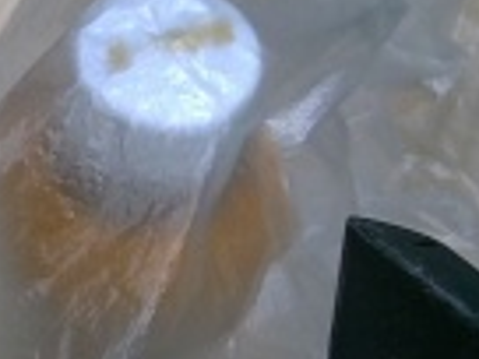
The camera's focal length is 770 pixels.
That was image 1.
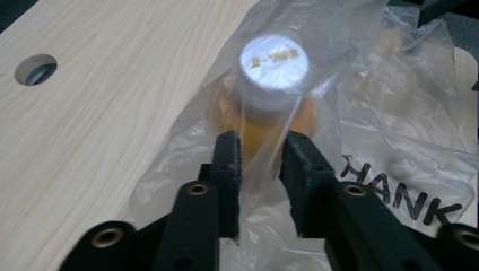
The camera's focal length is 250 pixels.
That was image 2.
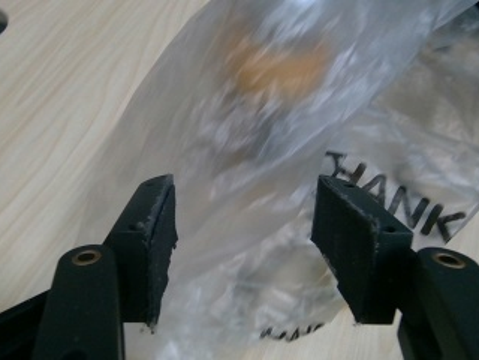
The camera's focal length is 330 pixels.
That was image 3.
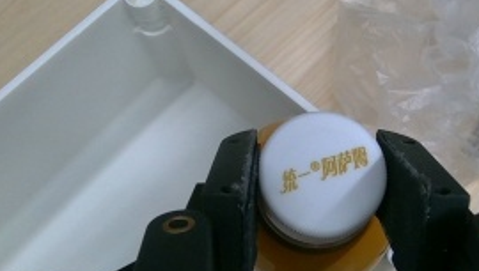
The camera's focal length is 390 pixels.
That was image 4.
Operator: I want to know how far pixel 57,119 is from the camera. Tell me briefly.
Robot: 9.2 in, roughly.
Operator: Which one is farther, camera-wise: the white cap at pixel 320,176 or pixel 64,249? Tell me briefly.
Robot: My answer is pixel 64,249.
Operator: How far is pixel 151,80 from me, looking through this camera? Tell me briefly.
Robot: Estimated at 10.8 in.
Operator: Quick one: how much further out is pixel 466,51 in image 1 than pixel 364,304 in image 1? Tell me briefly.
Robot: 9.9 in, approximately.
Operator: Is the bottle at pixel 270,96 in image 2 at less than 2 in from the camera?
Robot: no
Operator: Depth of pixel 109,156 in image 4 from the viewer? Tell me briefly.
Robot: Estimated at 10.5 in.
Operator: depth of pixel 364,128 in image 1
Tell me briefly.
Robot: Approximately 12.0 in.
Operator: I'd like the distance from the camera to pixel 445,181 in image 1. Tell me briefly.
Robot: 12.2 in, roughly.
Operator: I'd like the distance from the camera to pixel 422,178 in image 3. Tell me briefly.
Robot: Somewhere near 10.1 in.
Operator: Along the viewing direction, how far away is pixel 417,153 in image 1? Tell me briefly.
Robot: I'd say 12.4 in.
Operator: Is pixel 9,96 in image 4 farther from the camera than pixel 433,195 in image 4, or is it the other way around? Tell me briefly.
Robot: pixel 9,96 in image 4
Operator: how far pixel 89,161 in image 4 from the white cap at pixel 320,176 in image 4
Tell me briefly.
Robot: Approximately 8.4 in.
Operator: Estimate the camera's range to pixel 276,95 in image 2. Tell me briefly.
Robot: Pixel 276,95 in image 2 sits about 3.3 in away.
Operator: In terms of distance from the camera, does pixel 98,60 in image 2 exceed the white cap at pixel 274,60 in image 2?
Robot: yes
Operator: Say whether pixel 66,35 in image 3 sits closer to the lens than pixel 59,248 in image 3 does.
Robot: no
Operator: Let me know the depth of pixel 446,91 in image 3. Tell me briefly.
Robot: 13.2 in, roughly.
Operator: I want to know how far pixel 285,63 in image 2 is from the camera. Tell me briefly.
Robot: 3.3 in from the camera.
